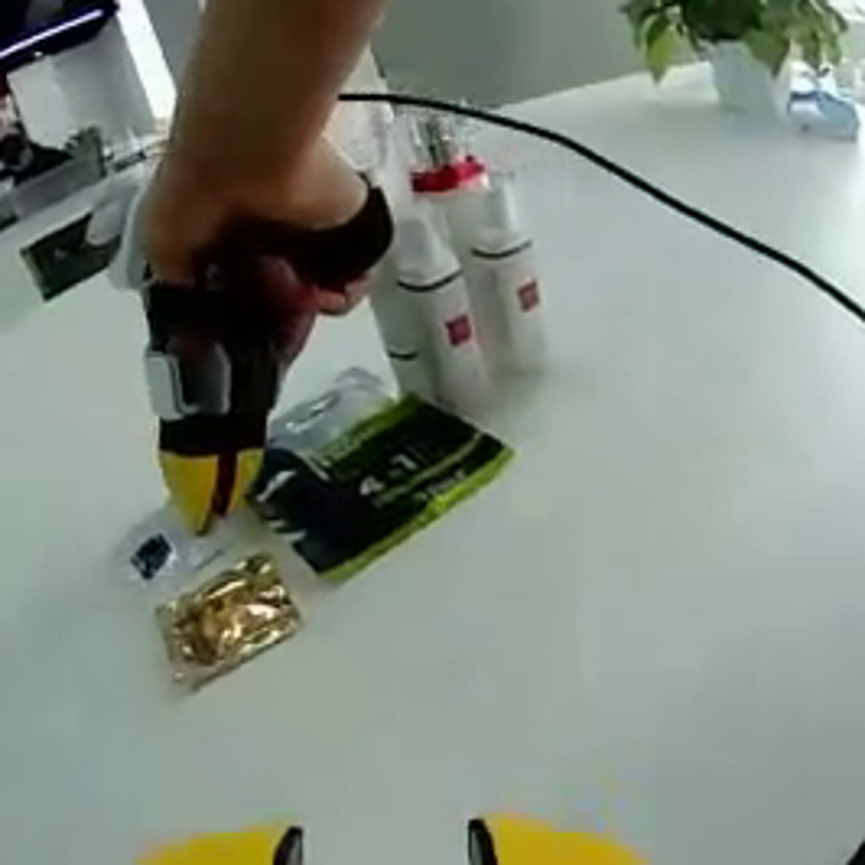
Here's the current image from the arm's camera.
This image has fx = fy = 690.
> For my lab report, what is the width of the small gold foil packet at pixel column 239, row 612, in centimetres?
6.2 centimetres
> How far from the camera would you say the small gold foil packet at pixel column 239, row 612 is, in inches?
12.4 inches
